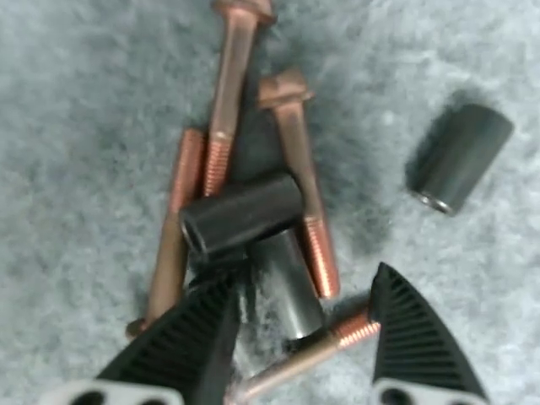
the lone sleeve end-to-end length: 3.4 centimetres.
camera range to the lone sleeve: 11.6 centimetres.
the lone sleeve width, estimated: 2.1 centimetres.
